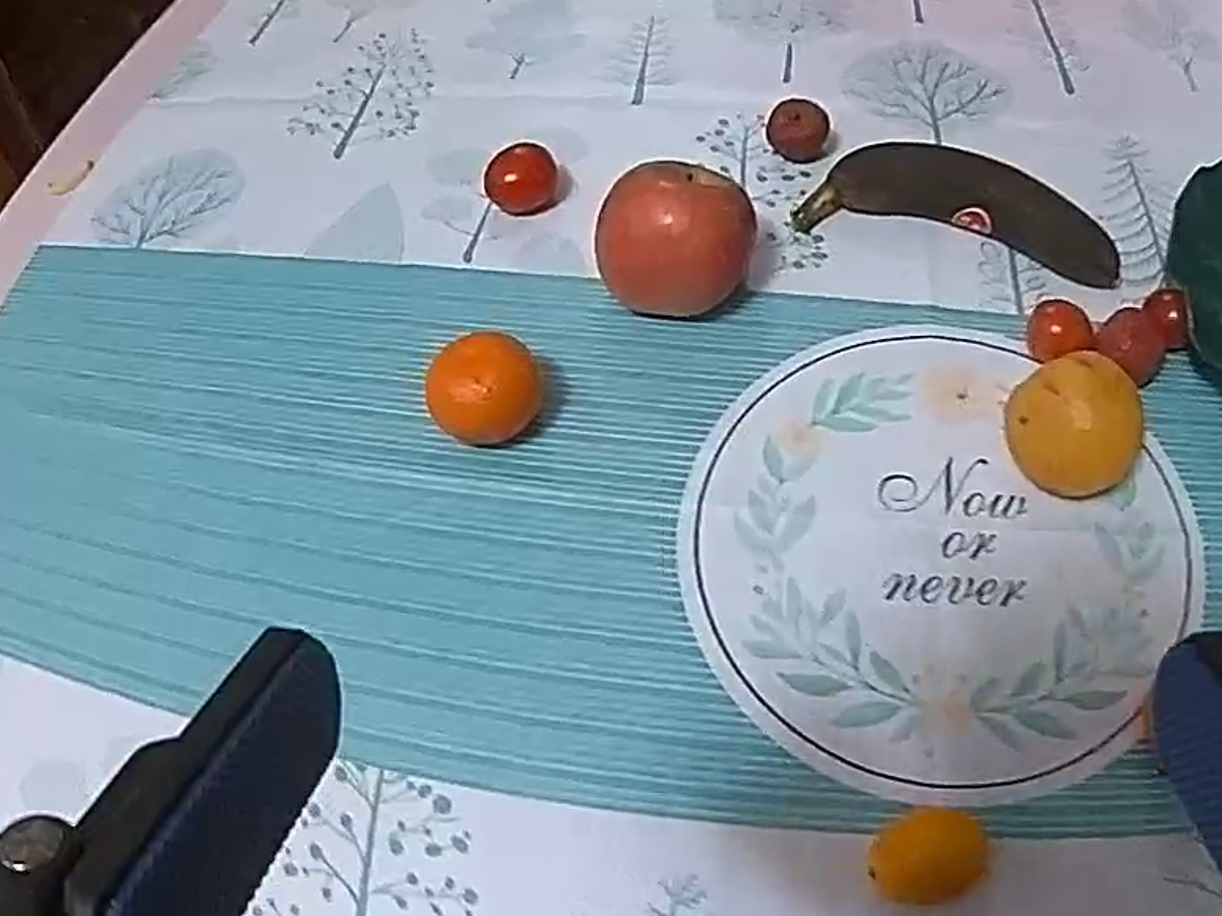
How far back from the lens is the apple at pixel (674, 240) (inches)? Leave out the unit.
15.1

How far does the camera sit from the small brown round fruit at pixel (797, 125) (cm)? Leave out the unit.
46.7

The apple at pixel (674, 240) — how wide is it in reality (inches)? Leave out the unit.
2.5

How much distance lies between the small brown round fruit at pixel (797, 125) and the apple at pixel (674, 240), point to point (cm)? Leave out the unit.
12.2

